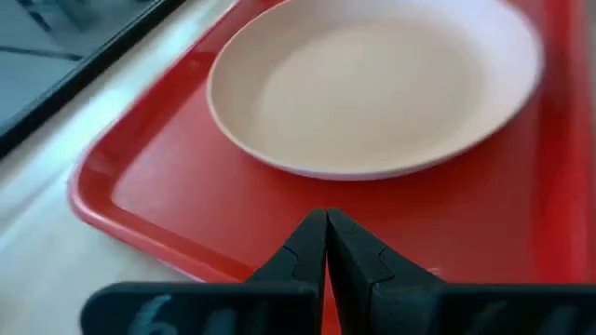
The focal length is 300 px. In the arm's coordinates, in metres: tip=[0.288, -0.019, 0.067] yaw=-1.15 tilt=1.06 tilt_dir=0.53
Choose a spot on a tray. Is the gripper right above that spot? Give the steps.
Tray: pixel (485, 217)
Going straight down, the gripper lands at: (344, 290)
Error right in the image: about 0.085 m
Error up in the image: about 0.035 m
Image right, in the arm's axes = (cos(yaw), sin(yaw)) = (cos(-1.15), sin(-1.15)) = (0.408, -0.913)
Image up, in the arm's axes = (-sin(yaw), cos(yaw)) = (0.913, 0.408)
Move = error right * image right + error up * image up = 0.085 * (0.408, -0.913) + 0.035 * (0.913, 0.408) = (0.067, -0.063) m
Goal = tip + move = (0.288, -0.019) + (0.067, -0.063) = (0.355, -0.082) m
Distance to move = sqrt(0.067^2 + (-0.063)^2) = 0.092 m
Lined up (within 0.02 m)? 0.092 >= 0.02, so no
